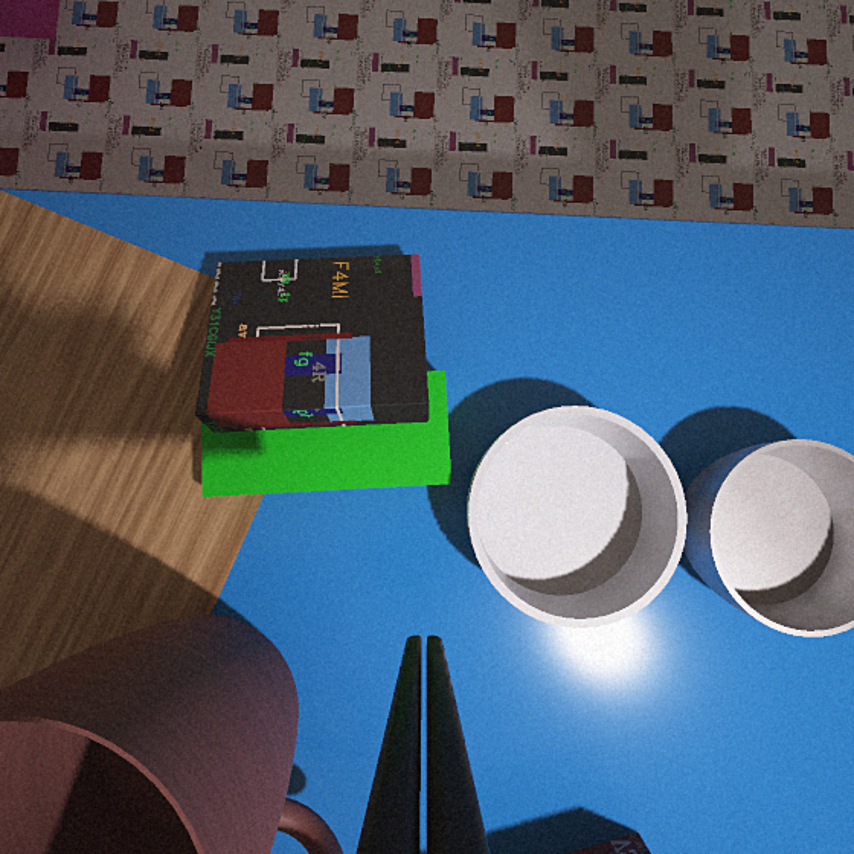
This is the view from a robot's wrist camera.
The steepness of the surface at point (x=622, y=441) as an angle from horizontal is 84°.
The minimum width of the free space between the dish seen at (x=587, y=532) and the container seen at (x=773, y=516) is 8 millimeters.
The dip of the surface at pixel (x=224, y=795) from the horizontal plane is 89°.
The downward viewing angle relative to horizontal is 85°.
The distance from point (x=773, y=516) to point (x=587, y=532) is 82 millimeters.
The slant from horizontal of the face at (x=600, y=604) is 86°.
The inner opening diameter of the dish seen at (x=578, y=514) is 79 millimeters.
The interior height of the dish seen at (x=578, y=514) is 25 millimeters.
